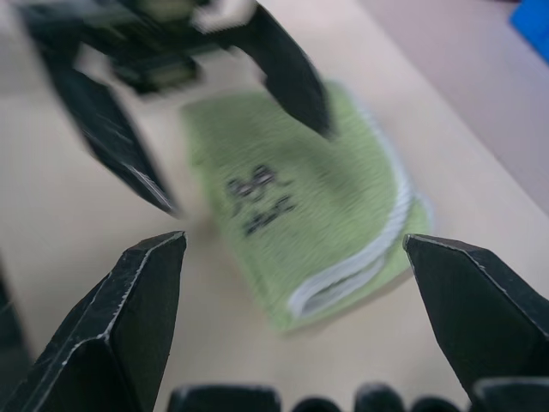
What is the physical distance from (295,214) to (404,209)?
76 millimetres

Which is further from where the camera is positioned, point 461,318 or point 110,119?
point 110,119

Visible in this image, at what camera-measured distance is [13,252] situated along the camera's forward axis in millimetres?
195

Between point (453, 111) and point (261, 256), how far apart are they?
0.239 metres

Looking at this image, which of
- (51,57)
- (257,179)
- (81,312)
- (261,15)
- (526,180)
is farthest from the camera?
(526,180)

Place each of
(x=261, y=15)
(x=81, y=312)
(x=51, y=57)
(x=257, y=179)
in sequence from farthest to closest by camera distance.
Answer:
(x=257, y=179) > (x=261, y=15) > (x=51, y=57) > (x=81, y=312)

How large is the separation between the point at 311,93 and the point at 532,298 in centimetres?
12.4

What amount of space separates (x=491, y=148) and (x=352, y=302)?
20.8 centimetres

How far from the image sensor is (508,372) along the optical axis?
0.207ft

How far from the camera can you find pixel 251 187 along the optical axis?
21.4 centimetres

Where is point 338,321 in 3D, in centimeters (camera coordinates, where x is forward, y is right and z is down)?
(20.4, 4.1, 7.0)

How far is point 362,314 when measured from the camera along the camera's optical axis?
20.7 centimetres

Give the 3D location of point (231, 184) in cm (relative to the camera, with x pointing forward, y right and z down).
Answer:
(21.4, -2.5, -1.4)

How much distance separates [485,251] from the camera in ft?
0.248

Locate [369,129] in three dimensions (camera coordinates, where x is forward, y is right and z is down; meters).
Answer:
(0.249, 0.073, -0.057)

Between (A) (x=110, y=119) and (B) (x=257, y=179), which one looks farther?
(B) (x=257, y=179)

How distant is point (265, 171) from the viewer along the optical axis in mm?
219

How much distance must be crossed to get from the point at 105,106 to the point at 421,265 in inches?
4.77

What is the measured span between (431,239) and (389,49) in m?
0.294

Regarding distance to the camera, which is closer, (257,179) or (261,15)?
(261,15)

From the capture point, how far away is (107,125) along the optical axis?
124mm

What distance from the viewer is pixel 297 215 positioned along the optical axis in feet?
0.689

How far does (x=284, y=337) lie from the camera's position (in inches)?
7.72
